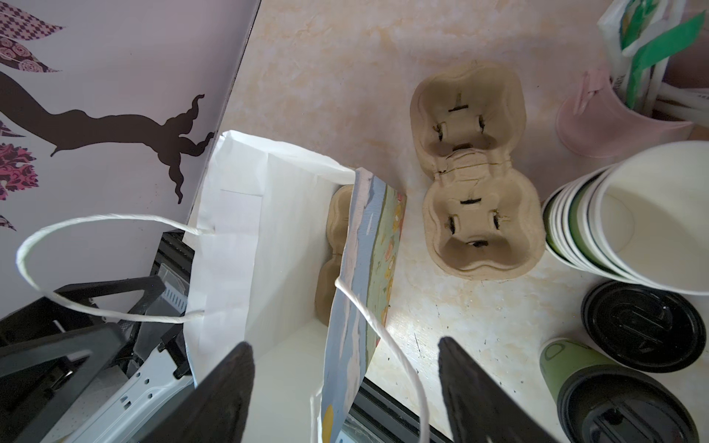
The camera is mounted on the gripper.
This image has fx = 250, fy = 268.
Along the approach direction, how far is the black lid near x=631, y=319 past the fingertips? About 14.4 cm.
Side of the black lid near x=631, y=319 with respect to the end effector: left or right? Right.
